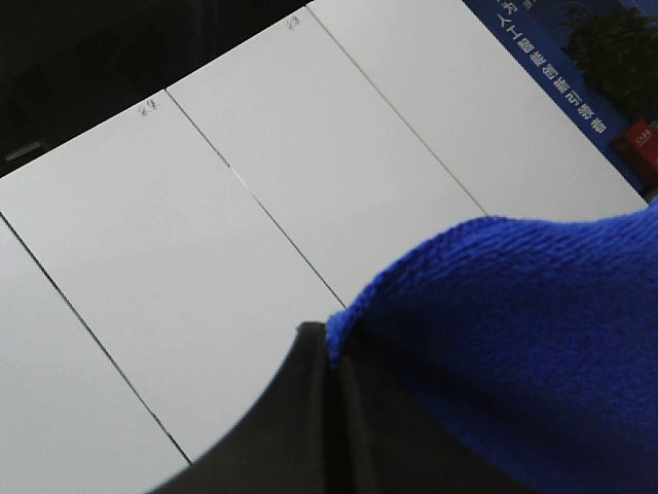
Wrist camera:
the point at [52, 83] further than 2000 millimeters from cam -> yes
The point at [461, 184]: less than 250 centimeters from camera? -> yes
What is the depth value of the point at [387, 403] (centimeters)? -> Roughly 8.2 centimeters from the viewpoint.
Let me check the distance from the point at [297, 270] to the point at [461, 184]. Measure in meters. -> Roughly 0.435 meters in a straight line.
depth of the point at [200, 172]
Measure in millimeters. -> 1069 millimeters from the camera.
